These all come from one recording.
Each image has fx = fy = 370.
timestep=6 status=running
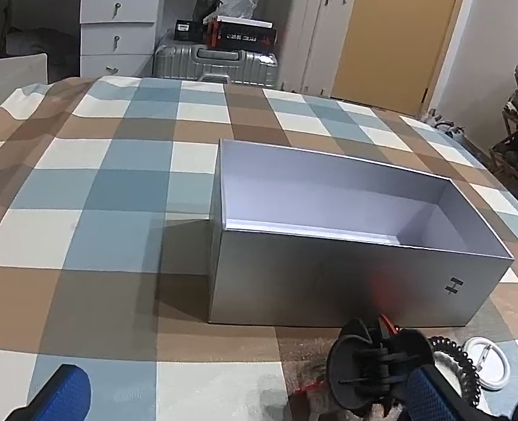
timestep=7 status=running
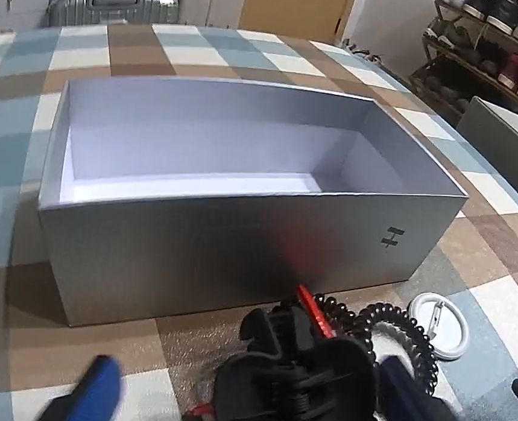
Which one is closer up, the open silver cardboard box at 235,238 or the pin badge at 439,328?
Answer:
The open silver cardboard box.
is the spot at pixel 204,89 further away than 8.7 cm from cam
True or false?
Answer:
True.
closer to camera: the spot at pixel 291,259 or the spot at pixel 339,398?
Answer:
The spot at pixel 339,398.
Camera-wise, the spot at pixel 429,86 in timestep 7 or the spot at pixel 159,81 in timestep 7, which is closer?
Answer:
The spot at pixel 159,81 in timestep 7.
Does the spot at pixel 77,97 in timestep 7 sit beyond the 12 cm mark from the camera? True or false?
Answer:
True.
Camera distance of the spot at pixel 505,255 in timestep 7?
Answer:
26 cm.
